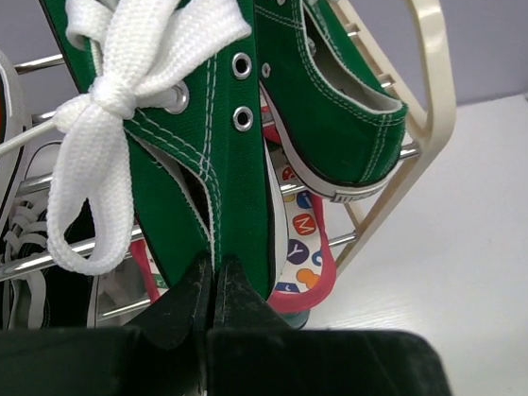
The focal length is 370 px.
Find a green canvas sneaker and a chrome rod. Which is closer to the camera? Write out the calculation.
Green canvas sneaker: pixel (340, 125), depth ≈ 18.9 cm
Chrome rod: pixel (29, 66), depth ≈ 29.2 cm
Compare the depths: 18.9 < 29.2
Answer: green canvas sneaker
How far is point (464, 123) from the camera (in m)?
0.681
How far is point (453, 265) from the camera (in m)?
0.571
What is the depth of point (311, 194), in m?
0.361
